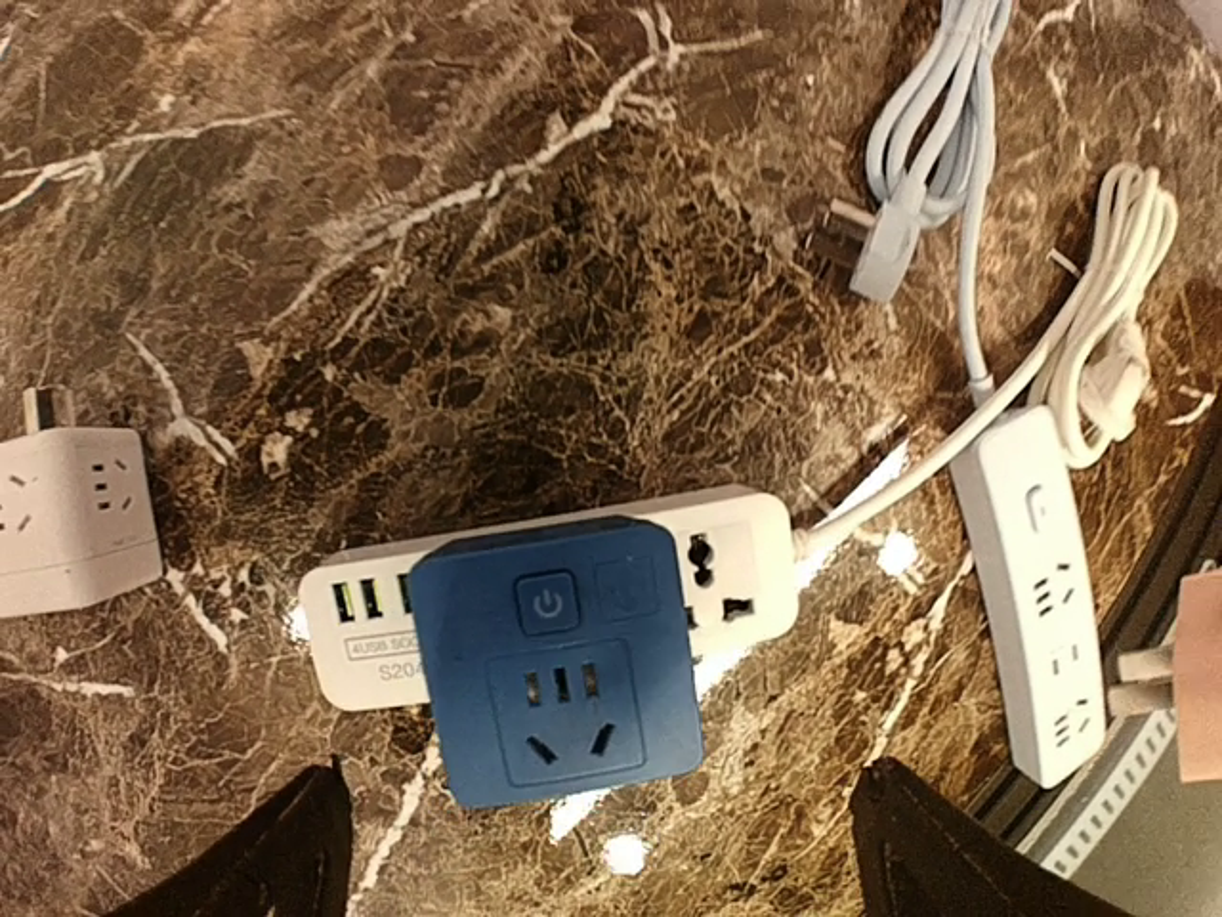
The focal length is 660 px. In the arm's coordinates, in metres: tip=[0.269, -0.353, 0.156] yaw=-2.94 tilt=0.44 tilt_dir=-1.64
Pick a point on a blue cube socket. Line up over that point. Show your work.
Blue cube socket: pixel (548, 629)
Spot straight below the gripper: (584, 710)
Gap right in the image ≈ -0.007 m
Gap up in the image ≈ 0.020 m
Image right, in the arm's axes = (cos(yaw), sin(yaw)) = (cos(-2.94), sin(-2.94)) = (-0.980, -0.200)
Image up, in the arm's axes = (-sin(yaw), cos(yaw)) = (0.200, -0.980)
Move = gap right × image right + gap up × image up = -0.007 × (-0.980, -0.200) + 0.020 × (0.200, -0.980) = (0.011, -0.018) m
Target = tip + move = (0.269, -0.353) + (0.011, -0.018) = (0.280, -0.371) m
Distance to move = √(0.011² + (-0.018)²) = 0.021 m
Already lined up (within 0.02 m)? 0.021 ≥ 0.02, so no
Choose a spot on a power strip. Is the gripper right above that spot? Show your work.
Power strip: pixel (1012, 476)
Spot straight below the gripper: (584, 710)
Gap right in the image ≈ 0.170 m
Gap up in the image ≈ 0.046 m
Image right, in the arm's axes = (cos(yaw), sin(yaw)) = (cos(-2.94), sin(-2.94)) = (-0.980, -0.200)
Image up, in the arm's axes = (-sin(yaw), cos(yaw)) = (0.200, -0.980)
Move = gap right × image right + gap up × image up = 0.170 × (-0.980, -0.200) + 0.046 × (0.200, -0.980) = (-0.157, -0.079) m
Target = tip + move = (0.269, -0.353) + (-0.157, -0.079) = (0.112, -0.432) m
Distance to move = √((-0.157)² + (-0.079)²) = 0.176 m
Lined up (within 0.02 m)? 0.176 ≥ 0.02, so no
